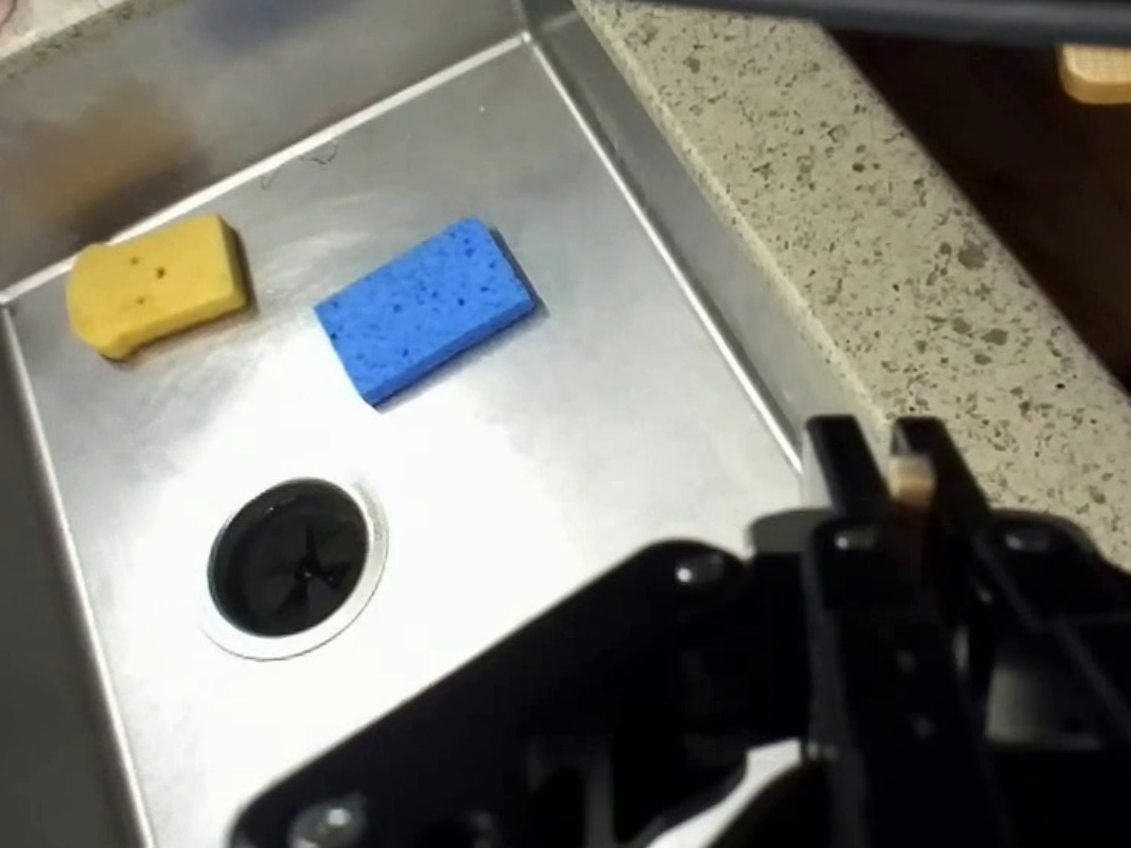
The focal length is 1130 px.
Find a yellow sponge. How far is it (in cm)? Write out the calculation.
Position in the image: (159, 281)
Opposite edges: (67, 314), (240, 264)
Size in pixels = √((240 - 67)² + (314 - 264)²) = 180 px
Actual size ≈ 10.7 cm
Distance from the camera = focal length × actual size / size in pixels = 1130 × 10.7 / 180 = 67.2 cm
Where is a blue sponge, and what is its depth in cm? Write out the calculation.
Position in the image: (446, 294)
Opposite edges: (341, 358), (507, 259)
Size in pixels = √((507 - 341)² + (358 - 259)²) = 193 px
Actual size ≈ 11.0 cm
Distance from the camera = focal length × actual size / size in pixels = 1130 × 11.0 / 193 = 64.4 cm
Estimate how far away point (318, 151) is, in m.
0.727
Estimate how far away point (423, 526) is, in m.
0.613
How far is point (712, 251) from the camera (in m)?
0.560
